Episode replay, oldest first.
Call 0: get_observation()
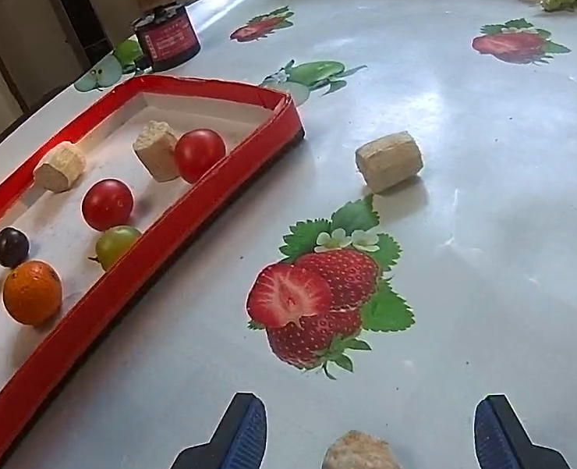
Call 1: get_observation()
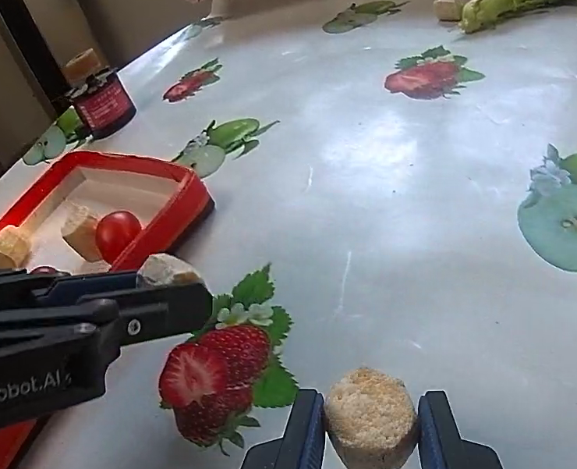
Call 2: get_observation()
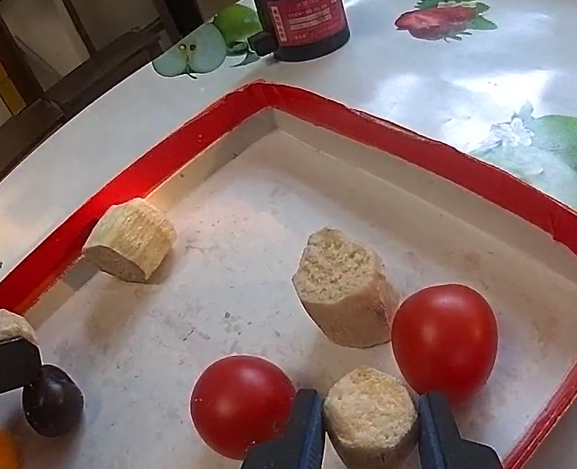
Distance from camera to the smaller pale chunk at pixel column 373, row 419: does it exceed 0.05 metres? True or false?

True

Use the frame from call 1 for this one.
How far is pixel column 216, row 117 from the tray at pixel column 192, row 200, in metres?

Approx. 0.148 metres

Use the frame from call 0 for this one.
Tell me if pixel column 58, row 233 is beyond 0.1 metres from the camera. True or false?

True

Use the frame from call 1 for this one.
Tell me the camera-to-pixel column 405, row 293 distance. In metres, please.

Approx. 0.204 metres

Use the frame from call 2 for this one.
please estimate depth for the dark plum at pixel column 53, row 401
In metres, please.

Approx. 0.160 metres

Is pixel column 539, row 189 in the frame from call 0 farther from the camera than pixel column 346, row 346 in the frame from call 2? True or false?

True

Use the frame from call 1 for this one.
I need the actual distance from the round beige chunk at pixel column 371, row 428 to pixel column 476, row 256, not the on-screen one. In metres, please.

Approx. 0.123 metres

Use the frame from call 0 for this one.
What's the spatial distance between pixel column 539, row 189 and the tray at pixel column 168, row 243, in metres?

Approx. 0.183 metres

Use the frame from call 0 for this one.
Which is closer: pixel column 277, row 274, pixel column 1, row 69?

Pixel column 277, row 274

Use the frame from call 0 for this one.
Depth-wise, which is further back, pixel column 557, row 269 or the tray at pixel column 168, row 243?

The tray at pixel column 168, row 243

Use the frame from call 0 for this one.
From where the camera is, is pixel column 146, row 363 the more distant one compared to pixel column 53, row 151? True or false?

False

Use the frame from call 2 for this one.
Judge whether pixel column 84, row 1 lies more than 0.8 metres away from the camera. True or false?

True

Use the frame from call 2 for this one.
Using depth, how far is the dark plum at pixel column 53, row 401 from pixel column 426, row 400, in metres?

Approx. 0.137 metres

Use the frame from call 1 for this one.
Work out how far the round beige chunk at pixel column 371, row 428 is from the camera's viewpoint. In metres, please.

Approx. 0.107 metres

